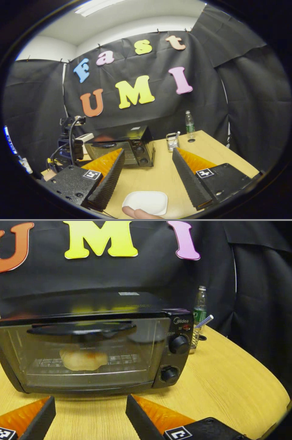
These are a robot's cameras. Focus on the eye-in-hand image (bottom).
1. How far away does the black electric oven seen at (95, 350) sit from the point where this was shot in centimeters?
21.8 cm
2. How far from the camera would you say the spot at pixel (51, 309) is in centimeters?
21.8 cm
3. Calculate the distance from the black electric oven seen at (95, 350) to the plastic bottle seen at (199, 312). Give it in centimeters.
48.5 cm
